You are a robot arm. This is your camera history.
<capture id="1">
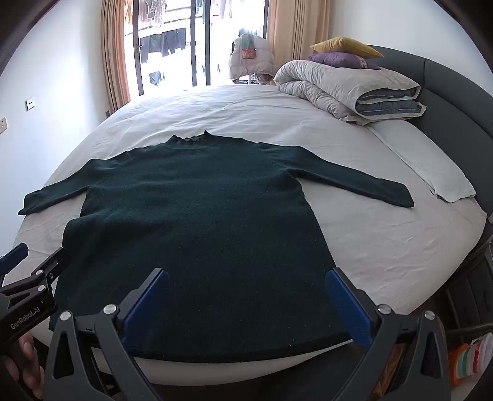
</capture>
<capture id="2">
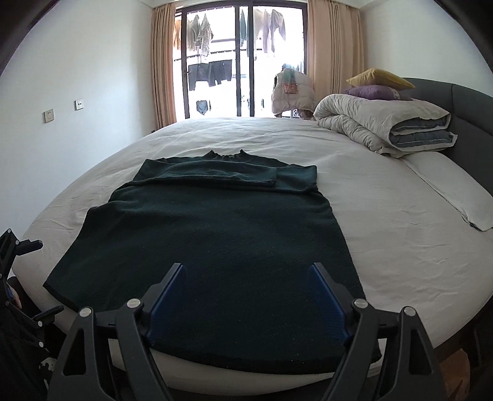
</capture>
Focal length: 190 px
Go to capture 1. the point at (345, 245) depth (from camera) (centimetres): 29.1
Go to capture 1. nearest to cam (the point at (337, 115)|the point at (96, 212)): point at (96, 212)
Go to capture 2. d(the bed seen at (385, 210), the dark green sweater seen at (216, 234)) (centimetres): 39.7
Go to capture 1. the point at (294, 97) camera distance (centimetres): 118.0
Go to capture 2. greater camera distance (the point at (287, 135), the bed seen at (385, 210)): point at (287, 135)
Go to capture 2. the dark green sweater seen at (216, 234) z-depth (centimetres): 29.8
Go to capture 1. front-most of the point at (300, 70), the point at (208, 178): point at (208, 178)
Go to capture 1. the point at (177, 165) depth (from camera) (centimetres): 43.7
